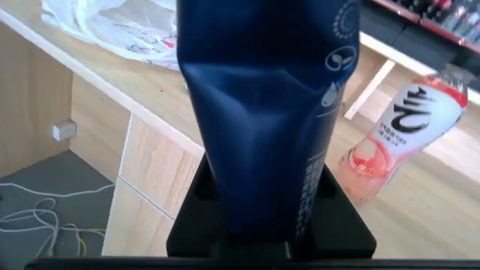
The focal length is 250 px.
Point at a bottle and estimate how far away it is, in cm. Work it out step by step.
Location: (424, 112)
Edges: (386, 109), (421, 149)
Size in pixels = sqrt((421 - 386)^2 + (149 - 109)^2) = 53 px
Physical size: about 5.8 cm
Distance = focal length * physical size / size in pixels = 250 * 5.8 / 53 = 27.4 cm
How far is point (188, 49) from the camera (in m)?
0.05
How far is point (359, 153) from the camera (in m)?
0.32
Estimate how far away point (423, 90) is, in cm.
26.7
